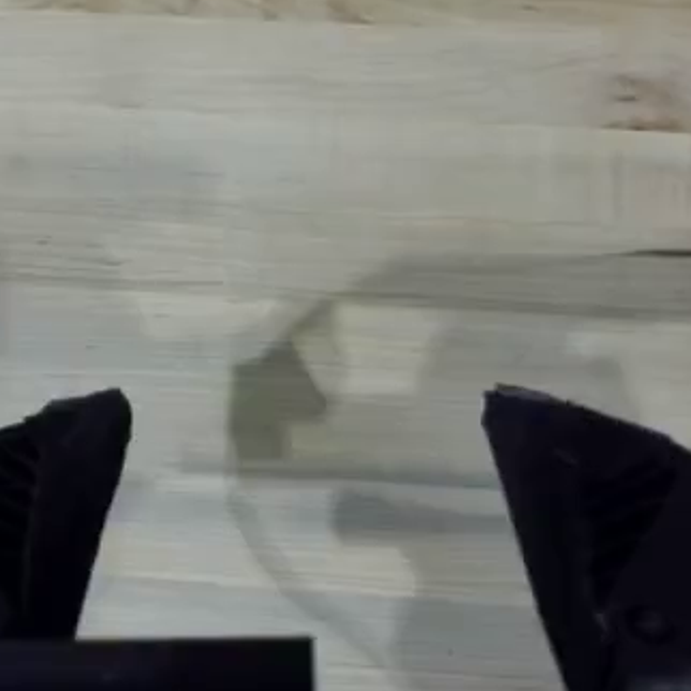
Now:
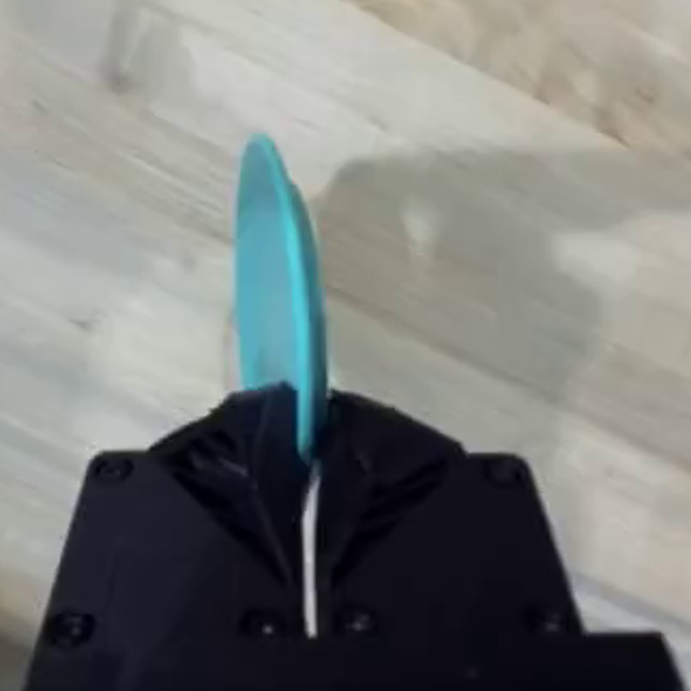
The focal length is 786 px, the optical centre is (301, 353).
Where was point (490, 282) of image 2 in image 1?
[304, 209]
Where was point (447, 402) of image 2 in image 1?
[318, 349]
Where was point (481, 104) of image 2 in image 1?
[217, 45]
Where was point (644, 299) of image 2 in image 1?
[465, 160]
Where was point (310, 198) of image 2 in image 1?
[93, 204]
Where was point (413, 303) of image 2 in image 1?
[238, 263]
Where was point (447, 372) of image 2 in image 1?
[304, 318]
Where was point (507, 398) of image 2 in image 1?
[377, 319]
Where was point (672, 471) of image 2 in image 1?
[584, 323]
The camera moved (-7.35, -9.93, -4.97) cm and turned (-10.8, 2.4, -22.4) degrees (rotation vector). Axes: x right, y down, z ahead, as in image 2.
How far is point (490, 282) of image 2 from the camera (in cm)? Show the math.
Same point in image 1: (304, 209)
Lens distortion: small
Without the rotation = (304, 209) rotated by (10.8, -2.4, 22.4) degrees = (358, 59)
Disparity in y = 59 - 282 = -223 px
Pixels from centre = 59 - 353 = -294 px
Depth = (focal length · move down - pixels from centre · move ahead) / disparity = (786 · (-9.93) - (-294) · (-4.97)) / (-223) = (-7804.98 - 1461.18) / (-223) = -9266.16 / (-223) = 41.6 cm
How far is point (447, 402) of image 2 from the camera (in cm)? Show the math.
Same point in image 1: (318, 349)
Lens distortion: small
Without the rotation = (318, 349) rotated by (10.8, -2.4, 22.4) degrees = (315, 203)
Disparity in y = 203 - 402 = -199 px
Pixels from centre = 203 - 353 = -150 px
Depth = (focal length · move down - pixels from centre · move ahead) / disparity = (786 · (-9.93) - (-150) · (-4.97)) / (-199) = (-7804.98 - 745.5) / (-199) = -8550.48 / (-199) = 43.0 cm
